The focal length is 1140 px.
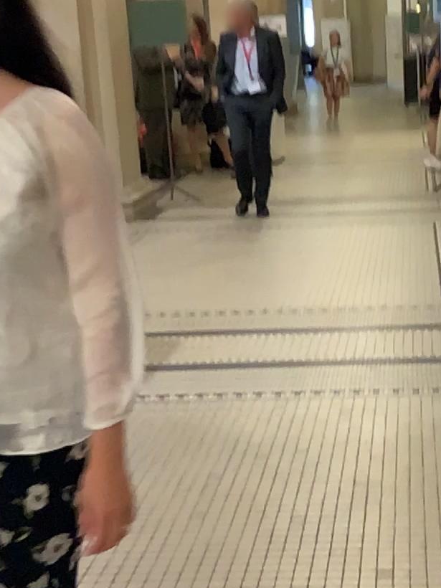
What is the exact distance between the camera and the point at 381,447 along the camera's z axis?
3.96 metres

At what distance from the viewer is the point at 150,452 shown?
4159 mm

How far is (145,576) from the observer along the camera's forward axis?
10.3ft

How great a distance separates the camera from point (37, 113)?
5.62 ft

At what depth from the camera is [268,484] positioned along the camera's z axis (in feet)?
12.3

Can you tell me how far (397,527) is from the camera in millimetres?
3315
